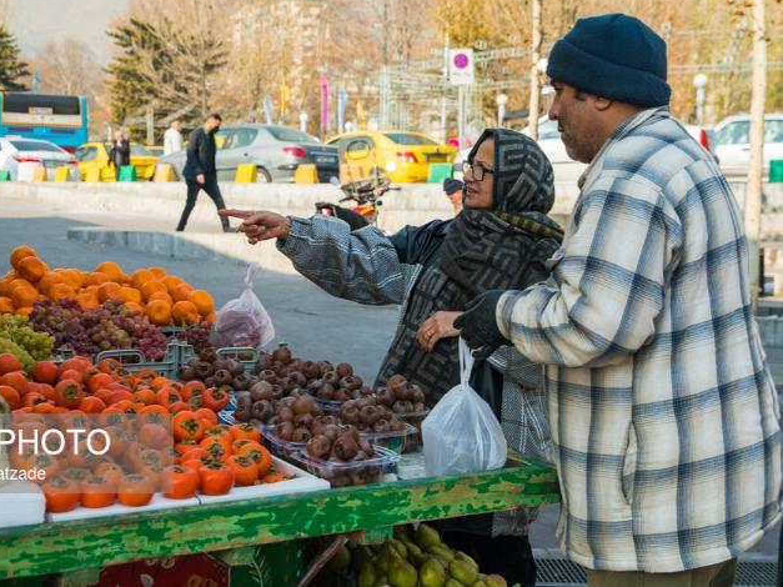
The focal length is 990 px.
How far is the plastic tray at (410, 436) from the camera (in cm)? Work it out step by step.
Edges: (411, 412), (411, 452)
Real span ~ 11.4 cm
Apparent span = 452 - 412 = 40 px
Distance from the camera = focal length * real span / apparent span = 990 * 11.4 / 40 = 282.1 cm
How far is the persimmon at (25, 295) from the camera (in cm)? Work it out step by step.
Edges: (16, 307), (37, 291)
Real span ~ 12.3 cm
Apparent span = sqrt((37 - 16)**2 + (307 - 291)**2) = 26 px
Distance from the camera = focal length * real span / apparent span = 990 * 12.3 / 26 = 468.3 cm
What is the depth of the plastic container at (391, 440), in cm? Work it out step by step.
Edges: (368, 439), (417, 427)
Real span ~ 14.0 cm
Apparent span = sqrt((417 - 368)**2 + (439 - 427)**2) = 50 px
Distance from the camera = focal length * real span / apparent span = 990 * 14.0 / 50 = 277.2 cm
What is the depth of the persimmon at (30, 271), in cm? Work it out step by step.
Edges: (19, 261), (40, 280)
Real span ~ 13.7 cm
Apparent span = sqrt((40 - 19)**2 + (280 - 261)**2) = 28 px
Distance from the camera = focal length * real span / apparent span = 990 * 13.7 / 28 = 484.4 cm
